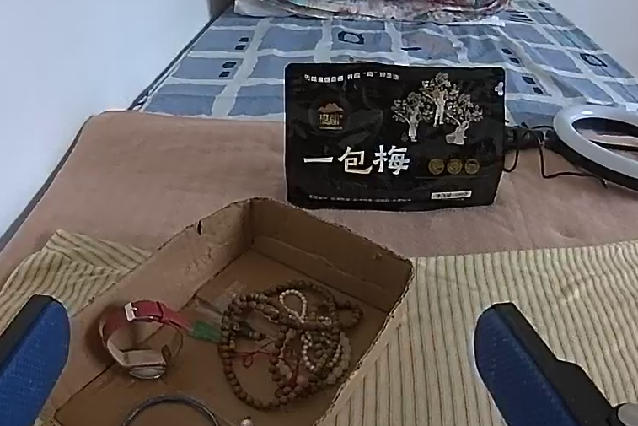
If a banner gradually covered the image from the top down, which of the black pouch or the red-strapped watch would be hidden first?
The black pouch.
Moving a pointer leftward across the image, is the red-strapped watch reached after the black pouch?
Yes.
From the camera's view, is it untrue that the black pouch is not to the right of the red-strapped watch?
Yes.
